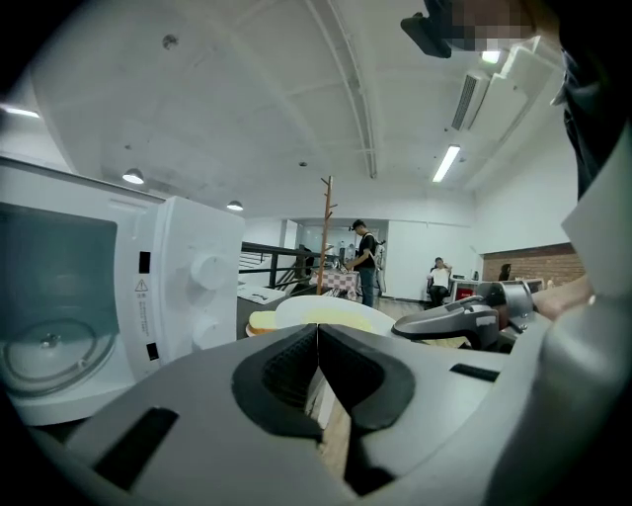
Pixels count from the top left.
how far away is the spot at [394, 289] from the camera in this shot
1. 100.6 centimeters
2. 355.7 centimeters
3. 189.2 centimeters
2.

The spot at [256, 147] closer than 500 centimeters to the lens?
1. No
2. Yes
2.

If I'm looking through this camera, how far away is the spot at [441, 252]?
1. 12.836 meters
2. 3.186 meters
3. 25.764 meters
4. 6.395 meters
2.

